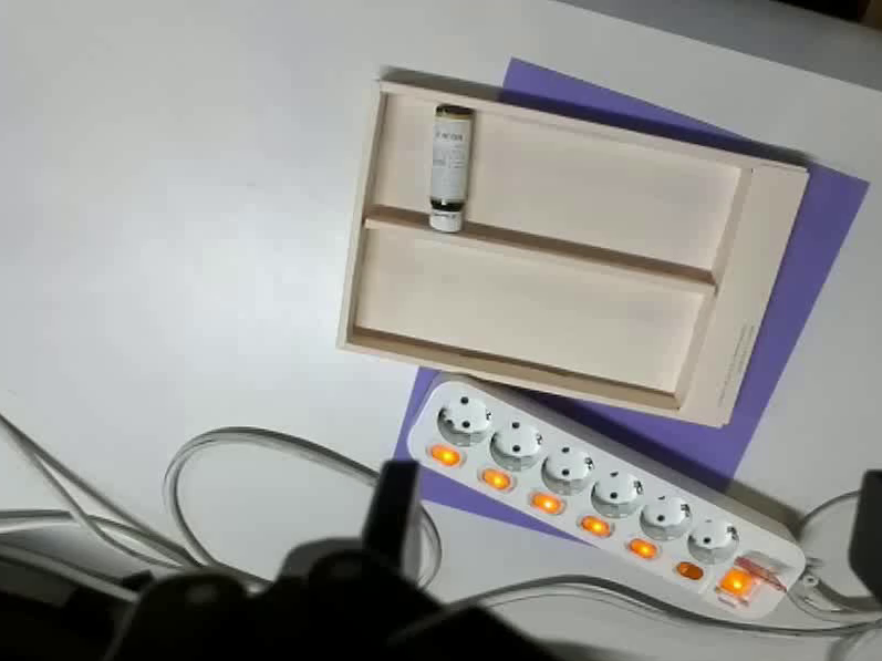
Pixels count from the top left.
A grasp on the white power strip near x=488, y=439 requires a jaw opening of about 79 mm.
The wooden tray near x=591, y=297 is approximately 183 mm in width.
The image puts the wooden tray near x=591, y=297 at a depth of 567 mm.
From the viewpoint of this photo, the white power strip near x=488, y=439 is 586 mm away.
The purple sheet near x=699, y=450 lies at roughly 625 mm from the camera.
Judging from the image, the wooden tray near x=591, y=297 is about 285 mm long.
